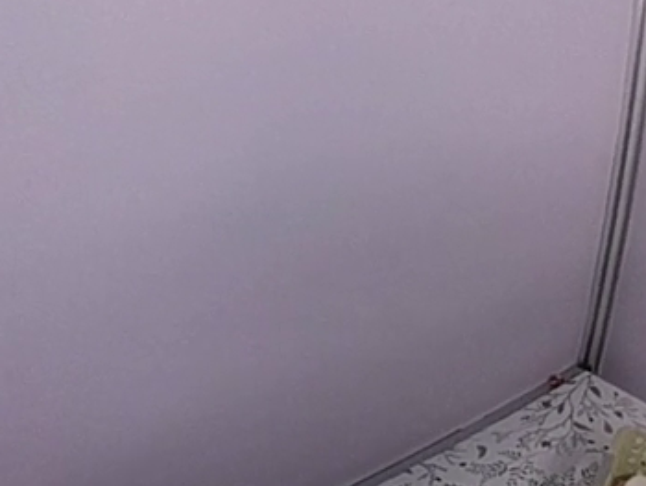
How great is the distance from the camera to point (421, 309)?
2.327ft

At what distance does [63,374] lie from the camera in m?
0.49

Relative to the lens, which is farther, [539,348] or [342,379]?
[539,348]

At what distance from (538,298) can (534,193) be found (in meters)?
0.17

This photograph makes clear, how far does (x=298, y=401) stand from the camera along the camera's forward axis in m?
0.65

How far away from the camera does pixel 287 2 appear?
495mm

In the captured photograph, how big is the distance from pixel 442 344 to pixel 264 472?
0.27 m

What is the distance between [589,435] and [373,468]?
1.008 ft

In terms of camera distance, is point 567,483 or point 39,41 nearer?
point 39,41

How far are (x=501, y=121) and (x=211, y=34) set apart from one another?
1.178 ft

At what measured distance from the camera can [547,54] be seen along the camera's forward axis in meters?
0.69

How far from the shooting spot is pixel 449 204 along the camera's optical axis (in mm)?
681

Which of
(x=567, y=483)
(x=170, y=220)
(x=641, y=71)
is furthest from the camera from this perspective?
(x=641, y=71)

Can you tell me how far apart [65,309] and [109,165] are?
11.8cm

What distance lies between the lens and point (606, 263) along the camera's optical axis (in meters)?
0.91

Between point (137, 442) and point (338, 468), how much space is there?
27.0cm

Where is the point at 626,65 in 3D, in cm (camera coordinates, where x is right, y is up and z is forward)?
(42.0, 25.9, 79.4)

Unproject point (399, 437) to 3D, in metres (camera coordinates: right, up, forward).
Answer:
(0.094, -0.244, 0.762)

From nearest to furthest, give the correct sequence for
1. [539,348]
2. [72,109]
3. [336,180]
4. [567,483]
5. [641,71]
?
[72,109], [336,180], [567,483], [641,71], [539,348]

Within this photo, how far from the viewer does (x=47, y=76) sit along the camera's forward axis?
41.1 centimetres

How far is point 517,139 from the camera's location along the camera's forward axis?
2.331ft

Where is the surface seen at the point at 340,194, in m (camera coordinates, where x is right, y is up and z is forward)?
(0.016, 0.045, 0.594)

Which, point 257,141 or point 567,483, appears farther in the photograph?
point 567,483
